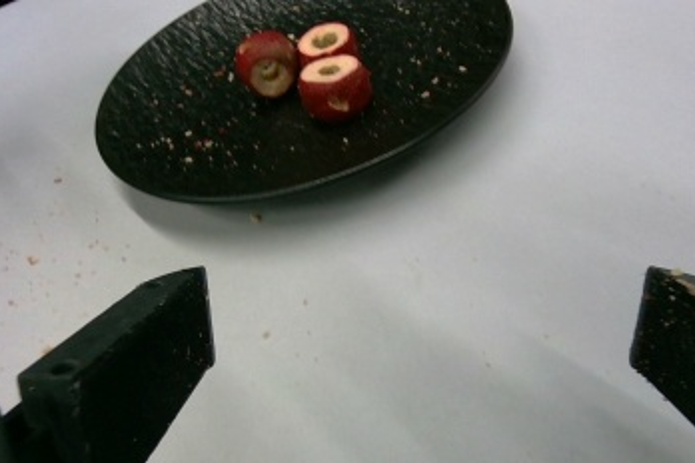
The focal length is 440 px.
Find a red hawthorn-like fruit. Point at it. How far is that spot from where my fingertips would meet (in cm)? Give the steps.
Where the fingertips would meet: pixel (414, 264), depth ≈ 11.2 cm
Red hawthorn-like fruit: pixel (264, 54), depth ≈ 19.7 cm
Forward = object depth - fingertip depth = 19.7 - 11.2 = 8.5 cm
Right of the fingertips ≈ -6.2 cm
Down from the fingertips ≈ -9.0 cm
Distance = √(forward² + right² + down²) = √(8.5² + (-6.2)² + (-9.0)²) = 13.8 cm
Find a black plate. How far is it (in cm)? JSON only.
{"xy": [200, 144], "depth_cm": 19.8}
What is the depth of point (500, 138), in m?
0.18
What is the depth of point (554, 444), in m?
0.11
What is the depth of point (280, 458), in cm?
12.2
